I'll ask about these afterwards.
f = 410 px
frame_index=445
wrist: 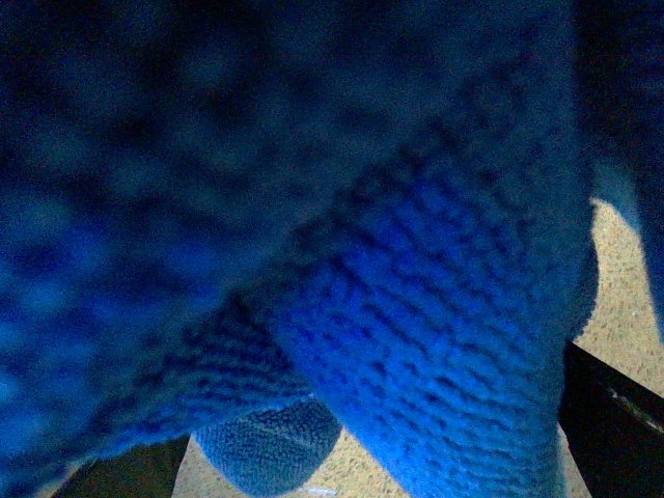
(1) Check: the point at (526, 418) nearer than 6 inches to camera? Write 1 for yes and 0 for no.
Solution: 1
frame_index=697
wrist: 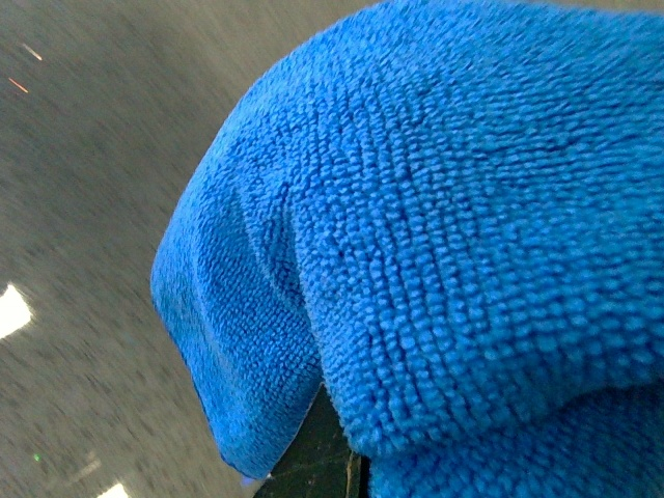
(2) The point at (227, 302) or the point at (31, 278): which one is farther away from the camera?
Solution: The point at (31, 278), by depth.
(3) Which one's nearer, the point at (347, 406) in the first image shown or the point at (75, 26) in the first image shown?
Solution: Going with the point at (75, 26) in the first image shown.
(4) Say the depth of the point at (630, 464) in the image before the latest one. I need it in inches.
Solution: About 2.8 inches from the camera.
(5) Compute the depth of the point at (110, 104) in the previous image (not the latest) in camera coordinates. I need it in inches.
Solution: Maybe 1.5 inches.
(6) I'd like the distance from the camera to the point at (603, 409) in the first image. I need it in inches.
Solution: It's 3.0 inches away.
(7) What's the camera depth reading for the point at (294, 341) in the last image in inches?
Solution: It's about 3.7 inches away.
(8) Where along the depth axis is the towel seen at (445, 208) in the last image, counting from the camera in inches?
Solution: Its depth is about 2.4 inches.
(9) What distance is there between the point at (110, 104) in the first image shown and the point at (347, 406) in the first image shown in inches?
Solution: About 2.1 inches.
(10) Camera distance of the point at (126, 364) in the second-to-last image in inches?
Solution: The depth is 1.7 inches.
